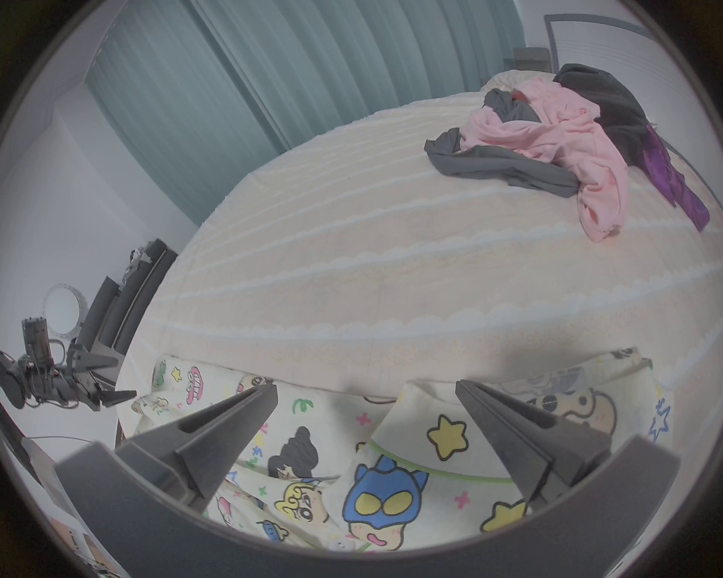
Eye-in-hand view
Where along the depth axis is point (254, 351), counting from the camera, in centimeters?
Somewhere near 18.0 centimeters.
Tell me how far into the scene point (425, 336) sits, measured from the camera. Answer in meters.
0.127 meters, roughly.
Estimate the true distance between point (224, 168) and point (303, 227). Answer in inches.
64.3 inches
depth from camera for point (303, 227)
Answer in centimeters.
I'd estimate 28.6 centimeters.
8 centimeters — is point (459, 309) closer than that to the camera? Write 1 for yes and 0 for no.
0
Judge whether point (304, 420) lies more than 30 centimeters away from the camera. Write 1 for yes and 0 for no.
0
